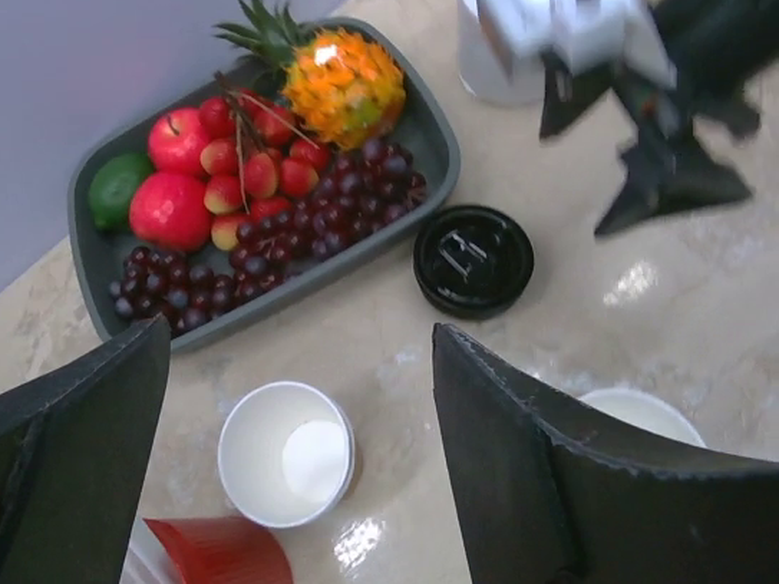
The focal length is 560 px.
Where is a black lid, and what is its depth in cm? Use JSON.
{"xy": [471, 254], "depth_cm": 44.9}
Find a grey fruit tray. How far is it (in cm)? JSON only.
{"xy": [423, 131], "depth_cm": 52.7}
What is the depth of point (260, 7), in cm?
51.4
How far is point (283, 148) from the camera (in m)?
0.54
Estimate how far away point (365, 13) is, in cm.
63.6
